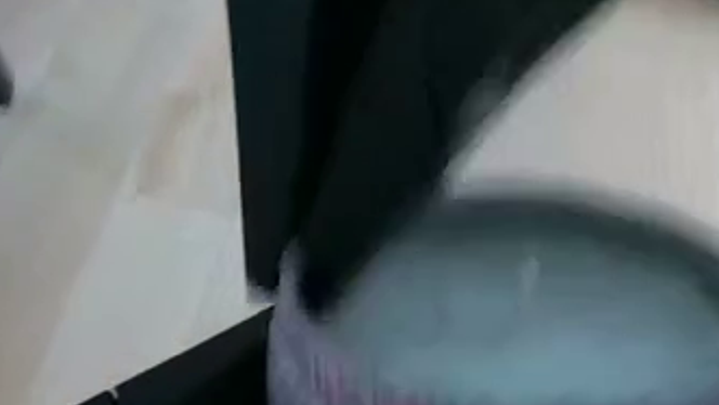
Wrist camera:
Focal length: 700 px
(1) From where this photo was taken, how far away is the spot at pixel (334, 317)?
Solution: 3.6 in
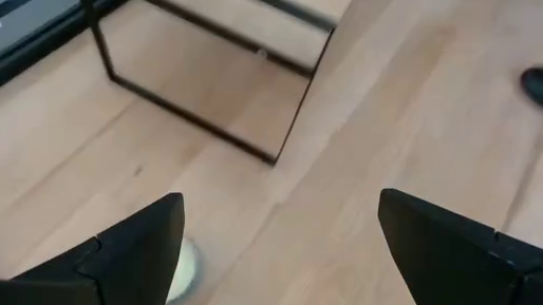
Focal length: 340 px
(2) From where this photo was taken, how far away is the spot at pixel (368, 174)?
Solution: 14.1 in
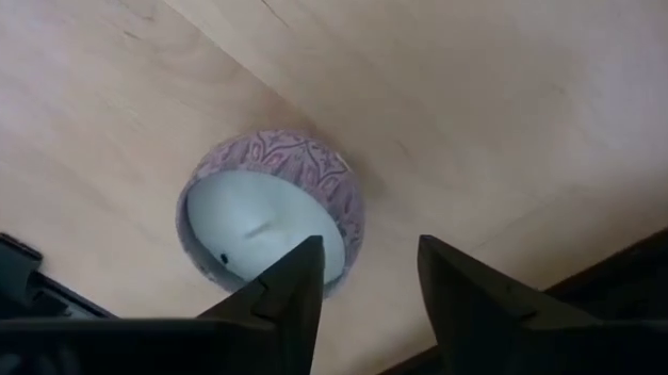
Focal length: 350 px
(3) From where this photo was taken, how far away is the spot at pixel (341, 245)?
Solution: 4.2 in
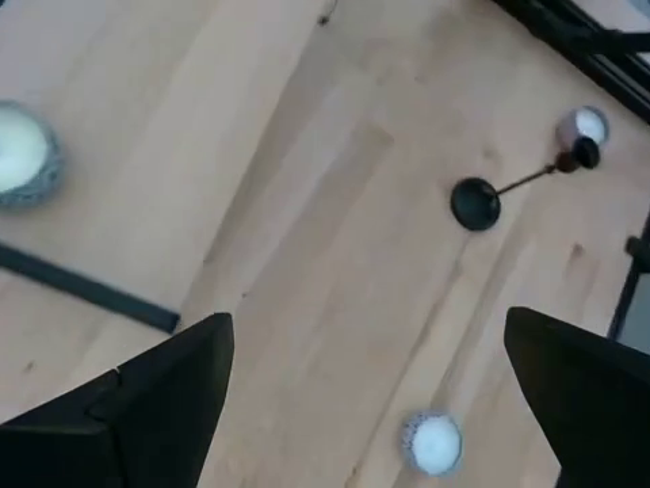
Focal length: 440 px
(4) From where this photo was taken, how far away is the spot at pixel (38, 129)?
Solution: 10.2 in
